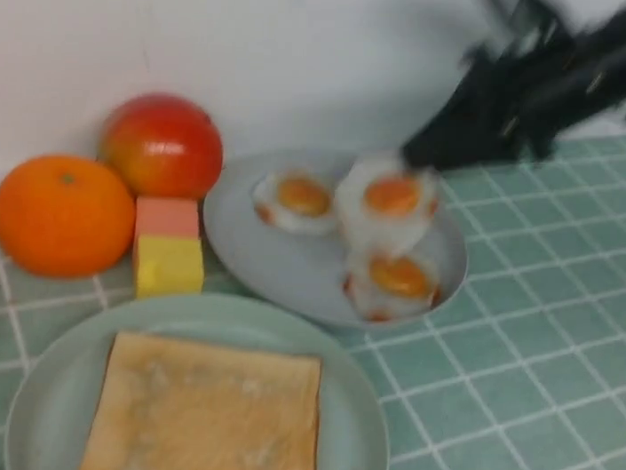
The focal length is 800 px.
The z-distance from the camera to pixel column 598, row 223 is 27 inches.
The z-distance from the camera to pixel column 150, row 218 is 20 inches.
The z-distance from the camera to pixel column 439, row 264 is 22 inches.
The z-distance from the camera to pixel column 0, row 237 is 19 inches.
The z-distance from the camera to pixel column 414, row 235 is 21 inches.
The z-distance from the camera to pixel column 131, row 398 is 15 inches.
